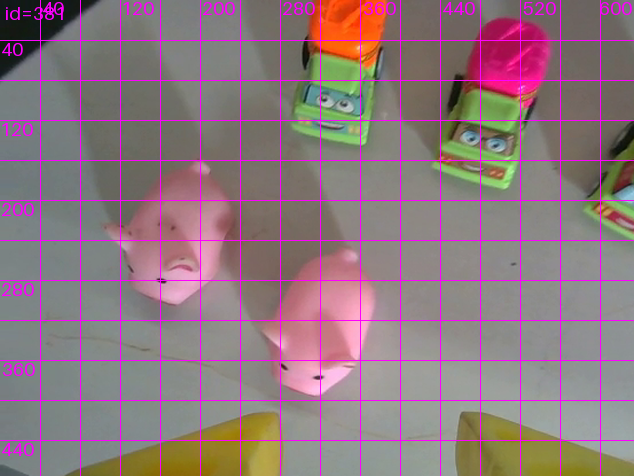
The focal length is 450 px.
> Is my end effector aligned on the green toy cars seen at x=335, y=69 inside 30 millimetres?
no
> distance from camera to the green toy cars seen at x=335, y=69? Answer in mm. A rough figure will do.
approx. 151 millimetres
